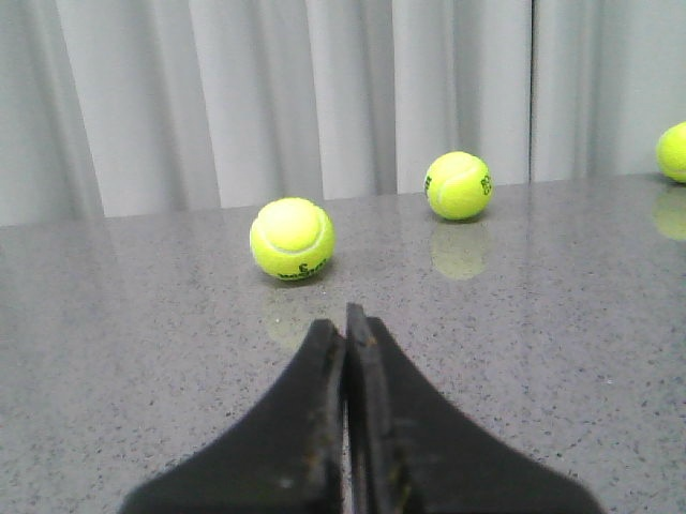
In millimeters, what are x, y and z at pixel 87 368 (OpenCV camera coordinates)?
(-168, 89, 346)

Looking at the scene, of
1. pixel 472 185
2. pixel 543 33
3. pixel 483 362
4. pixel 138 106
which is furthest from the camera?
pixel 138 106

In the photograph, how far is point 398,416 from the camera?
0.076 m

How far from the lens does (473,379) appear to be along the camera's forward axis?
0.285 m

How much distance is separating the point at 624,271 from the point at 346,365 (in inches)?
13.54

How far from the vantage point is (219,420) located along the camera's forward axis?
278 millimetres

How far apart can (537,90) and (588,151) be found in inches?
4.38

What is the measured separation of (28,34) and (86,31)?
0.289ft

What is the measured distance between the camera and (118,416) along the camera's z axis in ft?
0.959

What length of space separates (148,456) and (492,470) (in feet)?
0.790

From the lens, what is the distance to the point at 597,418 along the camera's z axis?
247 mm

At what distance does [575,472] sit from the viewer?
0.219m

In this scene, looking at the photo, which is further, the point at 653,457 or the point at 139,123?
the point at 139,123

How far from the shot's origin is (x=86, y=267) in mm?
546

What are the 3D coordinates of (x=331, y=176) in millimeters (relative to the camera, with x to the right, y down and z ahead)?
(-16, -73, 672)

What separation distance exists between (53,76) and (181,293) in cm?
39.5

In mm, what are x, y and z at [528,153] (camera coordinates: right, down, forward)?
(230, -99, 657)

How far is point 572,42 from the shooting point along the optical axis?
606 mm

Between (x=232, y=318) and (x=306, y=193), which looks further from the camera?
(x=306, y=193)

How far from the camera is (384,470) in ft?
0.237

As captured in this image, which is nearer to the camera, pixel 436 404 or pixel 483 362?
pixel 436 404

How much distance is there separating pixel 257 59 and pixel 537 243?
39.0 centimetres

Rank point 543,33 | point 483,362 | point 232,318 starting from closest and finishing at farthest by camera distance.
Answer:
point 483,362 → point 232,318 → point 543,33
